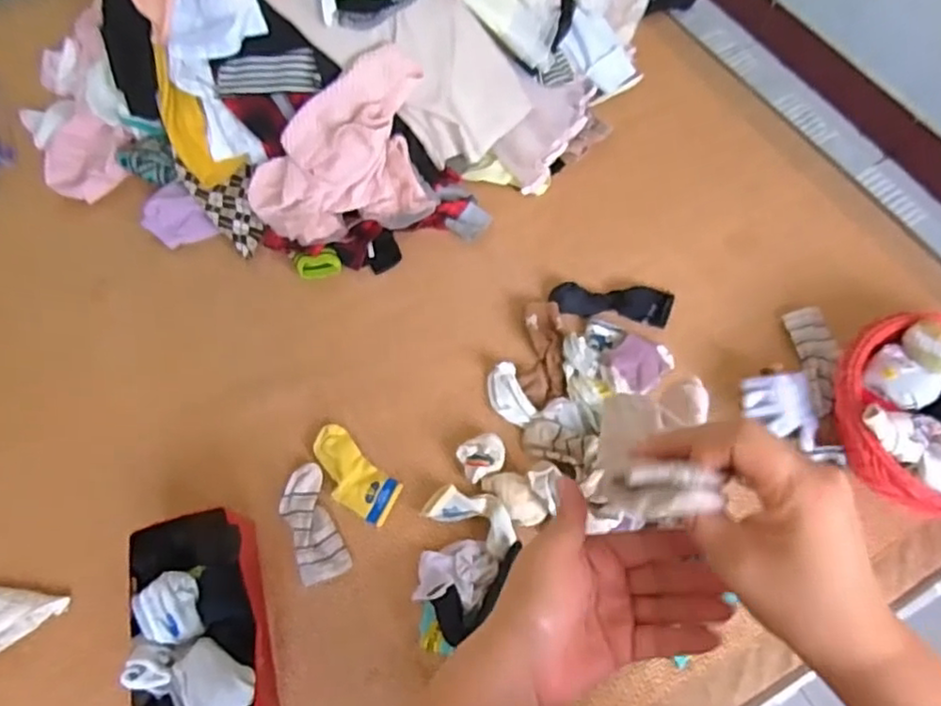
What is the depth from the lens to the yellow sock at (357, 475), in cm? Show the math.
Edge pixels: (314, 439), (389, 513)
Real size parallel to the image plane ~ 14.7 cm
Size in the image = sqrt((389 - 314)**2 + (513 - 439)**2) = 105 px
Focal length ~ 640 px
Distance = focal length * real size / size in the image = 640 * 14.7 / 105 = 89.6 cm
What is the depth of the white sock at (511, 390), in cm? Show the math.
Edge pixels: (494, 366), (524, 425)
Real size parallel to the image plane ~ 9.5 cm
Size in the image = sqrt((524 - 494)**2 + (425 - 366)**2) = 66 px
Distance = focal length * real size / size in the image = 640 * 9.5 / 66 = 92.1 cm
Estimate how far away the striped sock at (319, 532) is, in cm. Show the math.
Edge pixels: (293, 470), (330, 579)
Real size parallel to the image plane ~ 15.6 cm
Size in the image = sqrt((330 - 293)**2 + (579 - 470)**2) = 115 px
Distance = focal length * real size / size in the image = 640 * 15.6 / 115 = 86.8 cm
